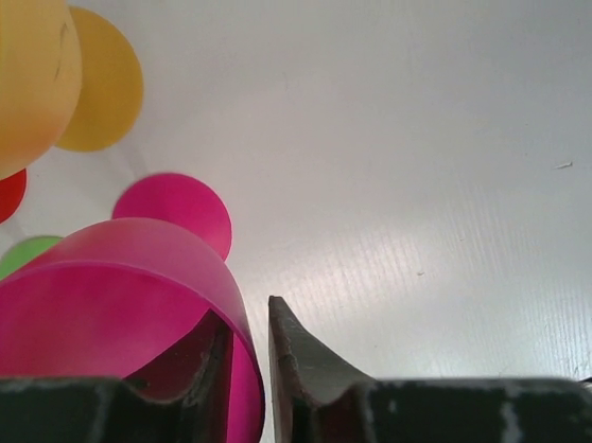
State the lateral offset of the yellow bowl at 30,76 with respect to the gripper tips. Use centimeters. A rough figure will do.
5 left

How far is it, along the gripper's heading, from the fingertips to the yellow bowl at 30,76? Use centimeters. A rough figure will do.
1

